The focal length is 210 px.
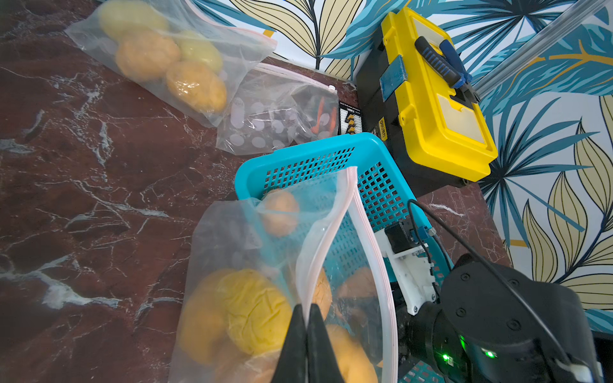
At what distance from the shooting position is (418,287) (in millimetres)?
241

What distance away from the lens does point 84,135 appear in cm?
29.5

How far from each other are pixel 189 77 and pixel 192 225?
21.2cm

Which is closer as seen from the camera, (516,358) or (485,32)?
(516,358)

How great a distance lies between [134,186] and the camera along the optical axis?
11.63 inches

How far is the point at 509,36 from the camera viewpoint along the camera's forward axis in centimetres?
56.9

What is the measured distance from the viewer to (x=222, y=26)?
41.3cm

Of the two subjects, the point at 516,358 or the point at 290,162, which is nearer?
the point at 516,358

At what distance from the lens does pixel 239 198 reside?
0.786ft

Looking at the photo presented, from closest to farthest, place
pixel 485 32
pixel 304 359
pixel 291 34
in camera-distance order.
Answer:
pixel 304 359, pixel 291 34, pixel 485 32

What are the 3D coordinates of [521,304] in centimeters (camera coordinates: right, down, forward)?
(13.9, 6.9, 13.7)

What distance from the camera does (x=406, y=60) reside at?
1.326ft

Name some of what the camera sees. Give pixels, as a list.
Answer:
- clear zipper bag (265, 259)

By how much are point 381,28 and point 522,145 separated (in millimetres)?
504

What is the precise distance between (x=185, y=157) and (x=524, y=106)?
0.87 metres

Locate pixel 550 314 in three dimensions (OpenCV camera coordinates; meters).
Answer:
(0.149, 0.071, 0.130)

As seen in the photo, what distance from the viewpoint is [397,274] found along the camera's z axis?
24.2 centimetres

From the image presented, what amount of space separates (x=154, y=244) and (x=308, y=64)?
1.716 feet
